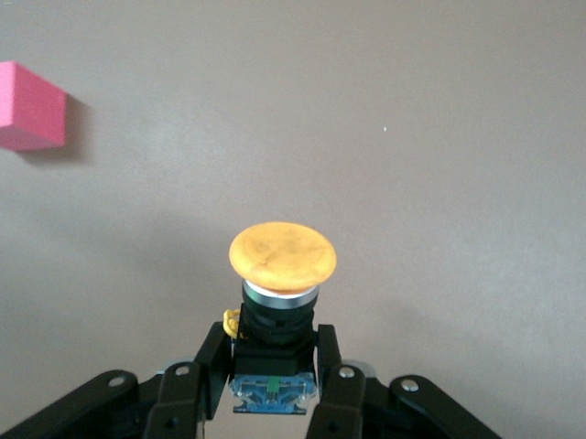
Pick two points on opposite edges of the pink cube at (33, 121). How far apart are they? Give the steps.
Real size ≈ 7.1 cm
Opposite edges: (33, 73), (33, 149)
Size in the image = 149 − 73 = 76 px
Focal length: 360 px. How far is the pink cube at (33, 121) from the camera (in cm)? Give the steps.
Distance from the camera = focal length × real size ÷ size in the image = 360 × 7.1 ÷ 76 = 33.6 cm
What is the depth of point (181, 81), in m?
0.35
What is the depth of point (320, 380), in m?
0.13
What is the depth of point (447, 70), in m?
0.31
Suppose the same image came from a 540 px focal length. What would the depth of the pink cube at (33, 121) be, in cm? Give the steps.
Distance from the camera = focal length × real size ÷ size in the image = 540 × 7.1 ÷ 76 = 50.4 cm
